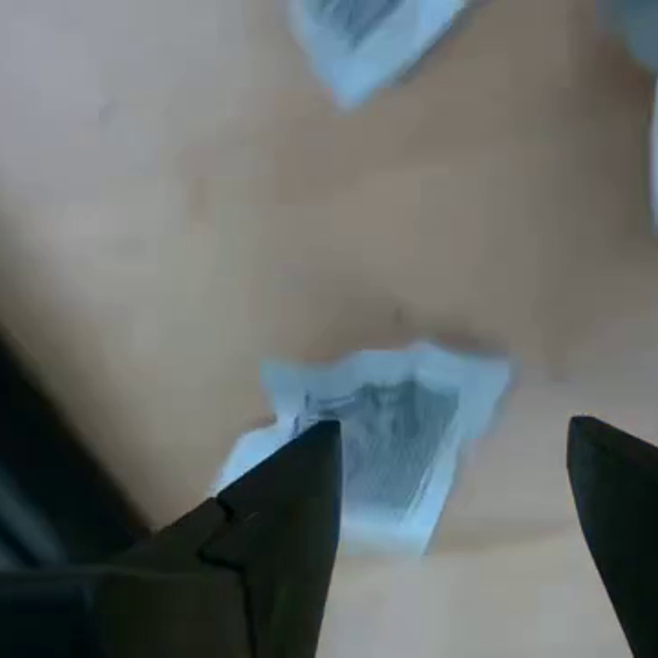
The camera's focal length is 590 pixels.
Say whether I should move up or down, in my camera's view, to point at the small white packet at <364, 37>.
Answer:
up
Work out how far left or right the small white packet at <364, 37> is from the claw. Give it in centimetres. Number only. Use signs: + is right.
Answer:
-1.5
